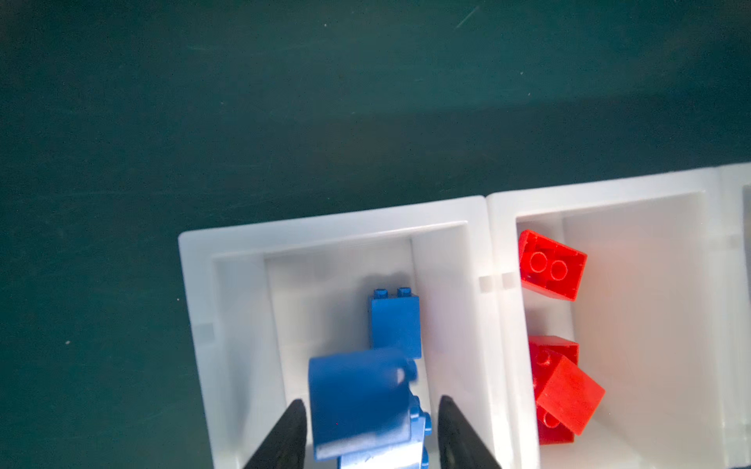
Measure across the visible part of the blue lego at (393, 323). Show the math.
Physical span ~ 3.1 cm
Edge pixels: (371, 325), (419, 322)
Apparent span = sqrt((419 - 371)**2 + (325 - 322)**2) = 48 px
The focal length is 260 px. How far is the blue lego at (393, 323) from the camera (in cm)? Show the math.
Distance = focal length * physical span / apparent span = 260 * 3.1 / 48 = 16.8 cm
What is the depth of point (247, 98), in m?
0.17
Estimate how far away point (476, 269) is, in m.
0.11
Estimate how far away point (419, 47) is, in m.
0.19
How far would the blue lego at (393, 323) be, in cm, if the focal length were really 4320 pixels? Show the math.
Distance = focal length * physical span / apparent span = 4320 * 3.1 / 48 = 279.0 cm
